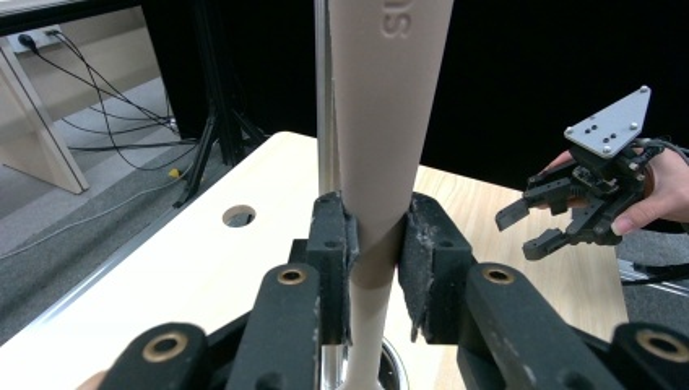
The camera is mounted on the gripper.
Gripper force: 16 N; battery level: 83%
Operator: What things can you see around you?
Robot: I can see black gripper jaws, a pale cylindrical object, a light table, a hand with another black gripper, and some cables on the floor.
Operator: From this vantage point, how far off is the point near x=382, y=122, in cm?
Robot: 7.2 centimeters
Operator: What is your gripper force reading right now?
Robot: My gripper force reading is 16 N.
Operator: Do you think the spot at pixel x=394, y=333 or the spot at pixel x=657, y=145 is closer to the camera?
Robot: the spot at pixel x=657, y=145
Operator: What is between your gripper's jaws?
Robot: A long, pale, smooth cylindrical object is between my jaws.
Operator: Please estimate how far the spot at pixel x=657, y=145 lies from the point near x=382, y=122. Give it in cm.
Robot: 36.2 centimeters
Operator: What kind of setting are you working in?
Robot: I'm indoors at a light wood-look table, with a grey carpeted floor beside it.
